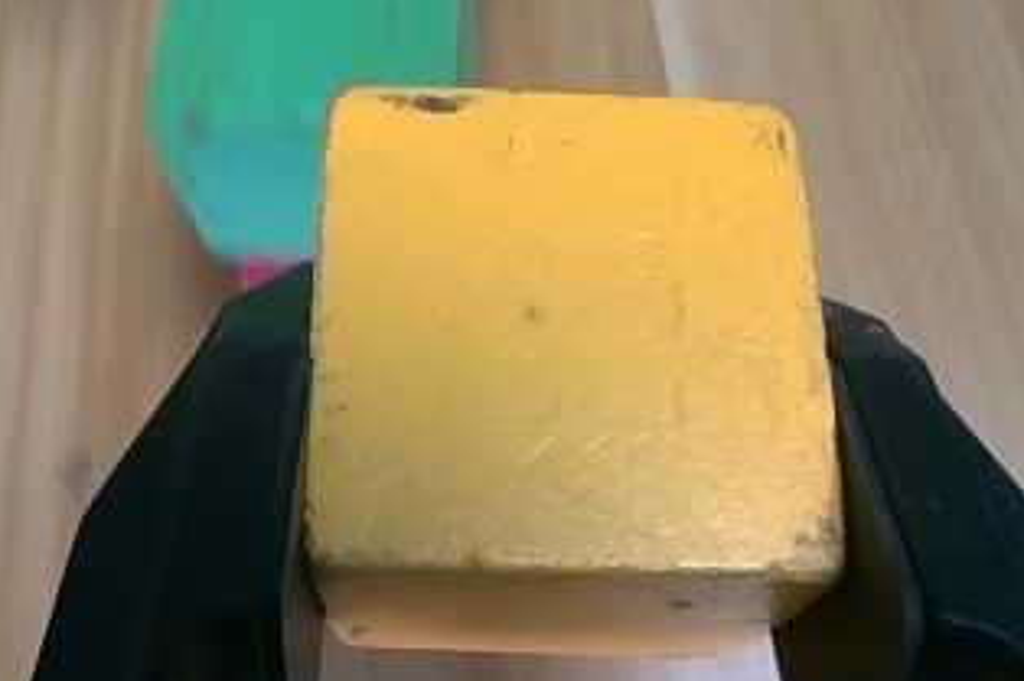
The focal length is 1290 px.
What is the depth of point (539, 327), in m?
0.093
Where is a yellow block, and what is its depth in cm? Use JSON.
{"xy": [572, 363], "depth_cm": 9.1}
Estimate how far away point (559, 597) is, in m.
0.093
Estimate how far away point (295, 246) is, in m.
0.191
